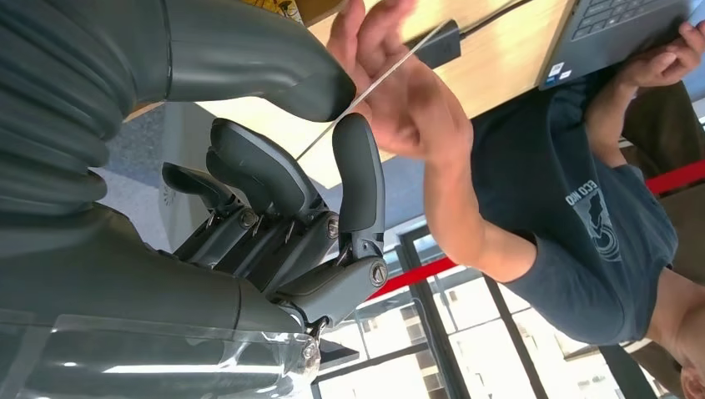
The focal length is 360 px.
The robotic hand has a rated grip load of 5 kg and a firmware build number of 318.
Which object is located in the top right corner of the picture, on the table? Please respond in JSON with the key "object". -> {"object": "laptop"}
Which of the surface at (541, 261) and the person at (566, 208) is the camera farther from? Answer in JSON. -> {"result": "person at (566, 208)"}
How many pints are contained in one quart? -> Two pints.
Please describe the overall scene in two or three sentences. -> The view appears turned on its side and shows an indoor space with a light wooden table and large windows. A dark mechanical hand reaches in from the left, gripping something slender. Opposite it, someone in a dark printed T-shirt extends one arm towards it.
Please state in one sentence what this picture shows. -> A black robotic hand pinches a thin, light-coloured item between its thumb and a finger while a person's open hand is held close to it.
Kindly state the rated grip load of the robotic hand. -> The rated grip load of the robotic hand is 5 kg.
